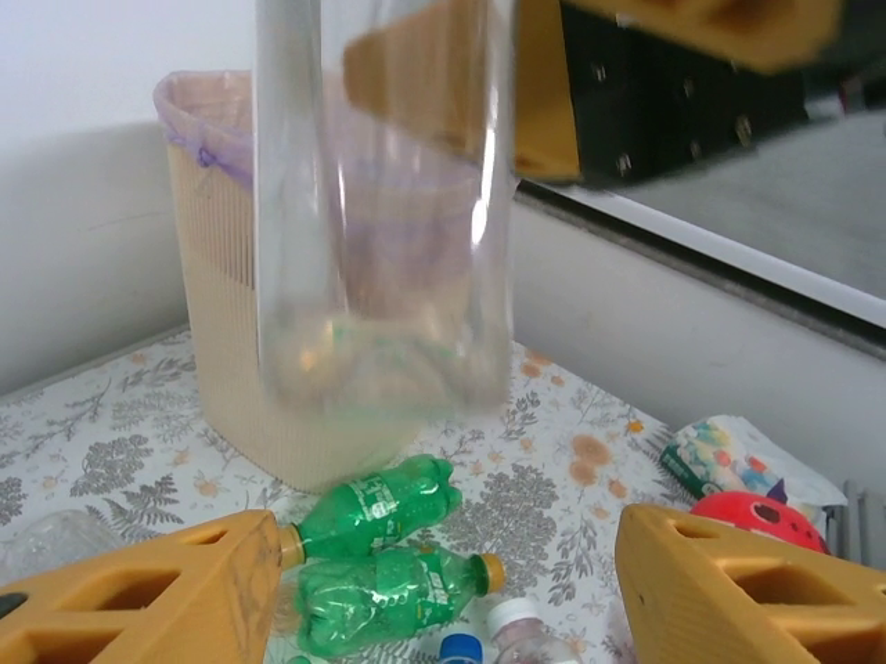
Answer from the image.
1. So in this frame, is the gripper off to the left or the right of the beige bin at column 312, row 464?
right
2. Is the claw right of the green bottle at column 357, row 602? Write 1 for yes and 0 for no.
1
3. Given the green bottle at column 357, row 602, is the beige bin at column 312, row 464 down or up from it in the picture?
up
